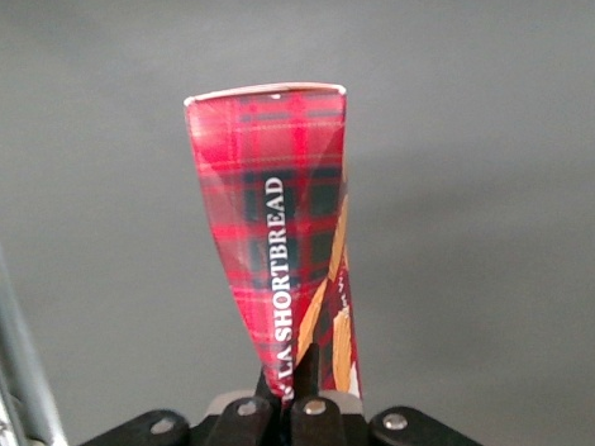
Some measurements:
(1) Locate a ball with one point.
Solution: I don't see a ball.
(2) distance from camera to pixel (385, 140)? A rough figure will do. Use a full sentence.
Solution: The image puts pixel (385, 140) at a depth of 537 millimetres.
